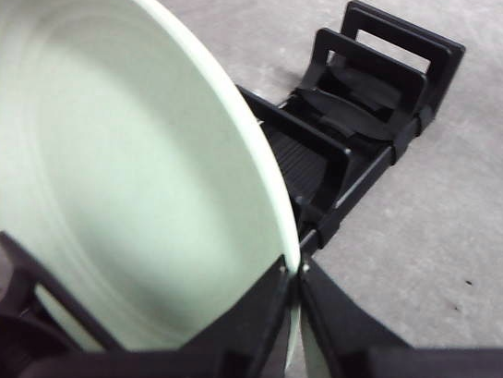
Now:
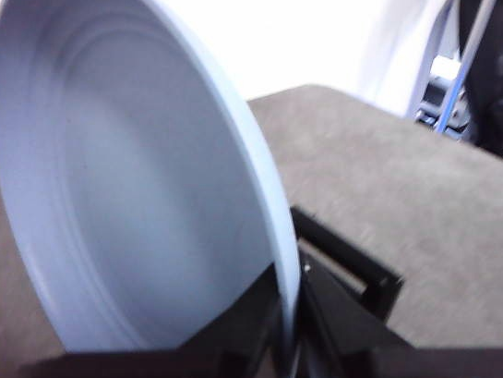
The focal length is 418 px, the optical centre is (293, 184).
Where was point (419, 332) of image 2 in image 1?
[469, 108]
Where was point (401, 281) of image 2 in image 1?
[463, 49]
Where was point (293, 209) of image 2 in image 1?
[350, 2]
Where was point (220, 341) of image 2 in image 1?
on the gripper
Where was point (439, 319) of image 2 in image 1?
[485, 98]
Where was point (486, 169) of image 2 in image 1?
out of view
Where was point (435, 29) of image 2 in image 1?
out of view
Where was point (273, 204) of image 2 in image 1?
moved
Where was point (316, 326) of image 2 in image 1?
on the gripper
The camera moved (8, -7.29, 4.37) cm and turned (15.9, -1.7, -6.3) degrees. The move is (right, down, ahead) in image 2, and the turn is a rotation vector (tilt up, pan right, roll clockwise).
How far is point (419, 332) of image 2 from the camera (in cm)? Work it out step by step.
Same point in image 1: (469, 108)
Lens distortion: small
Corrected for the turn = (469, 108) rotated by (-15.9, 1.7, 6.3) degrees = (484, 245)
Shift in y = 245 - 332 = -87 px
Pixels from centre = 245 - 184 = 61 px
Depth = (focal length * move down - pixels from centre * move ahead) / shift = (418 * (-7.29) - 61 * 4.37) / (-87) = (-3047.22 - 266.57) / (-87) = -3313.79 / (-87) = 38.1 cm
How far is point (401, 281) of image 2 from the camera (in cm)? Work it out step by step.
Same point in image 1: (463, 49)
Lens distortion: small
Corrected for the turn = (463, 49) rotated by (-15.9, 1.7, 6.3) degrees = (477, 188)
Shift in y = 188 - 281 = -93 px
Pixels from centre = 188 - 184 = 4 px
Depth = (focal length * move down - pixels from centre * move ahead) / shift = (418 * (-7.29) - 4 * 4.37) / (-93) = (-3047.22 - 17.48) / (-93) = -3064.7 / (-93) = 33.0 cm
